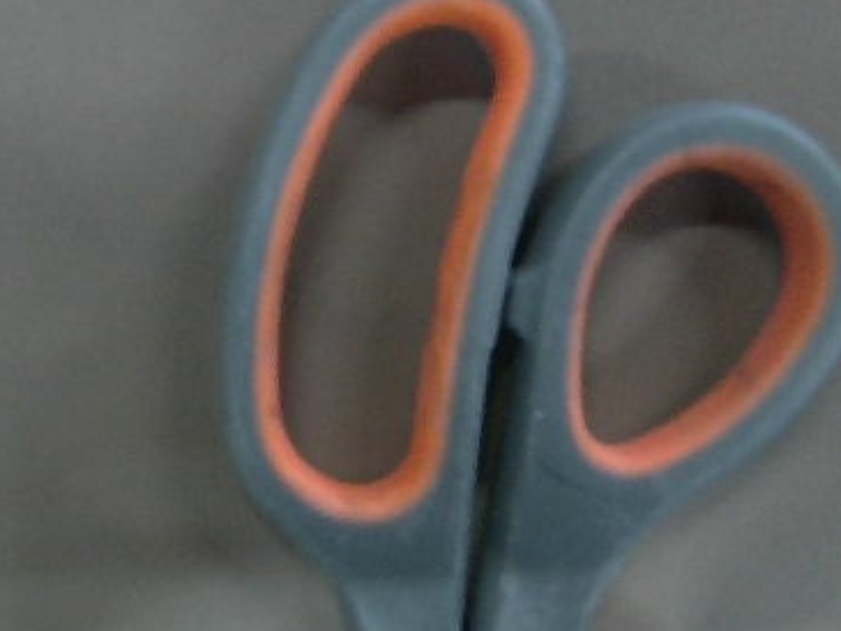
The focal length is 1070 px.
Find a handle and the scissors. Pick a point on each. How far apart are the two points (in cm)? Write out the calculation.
Handle: at (388, 535), depth ≈ 13.2 cm
Scissors: at (471, 588), depth ≈ 13.9 cm
Offset across the image ≈ 1.4 cm
Depth offset = 13.9 - 13.2 = 0.7 cm
Straight-line distance = √(offset across the image² + depth offset²) = √(1.4² + 0.7²) = 1.6 cm
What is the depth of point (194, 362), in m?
0.140
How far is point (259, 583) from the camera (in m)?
0.144
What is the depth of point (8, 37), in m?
0.135
